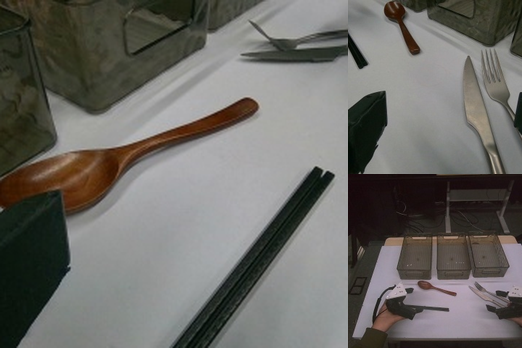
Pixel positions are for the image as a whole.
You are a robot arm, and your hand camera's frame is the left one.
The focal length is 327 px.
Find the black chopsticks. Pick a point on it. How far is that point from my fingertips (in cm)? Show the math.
Where the fingertips would meet: at (224, 201), depth ~ 11.4 cm
Black chopsticks: at (254, 260), depth ~ 16.7 cm
Forward = object depth - fingertip depth = 16.7 - 11.4 = 5.3 cm
Right of the fingertips ~ 2.0 cm
Down from the fingertips ~ 3.4 cm
Total distance = sqrt(forward**2 + right**2 + down**2) = sqrt(5.3**2 + 2.0**2 + 3.4**2) = 6.6 cm
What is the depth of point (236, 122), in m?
0.240
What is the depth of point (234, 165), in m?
0.214
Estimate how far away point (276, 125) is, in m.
0.246
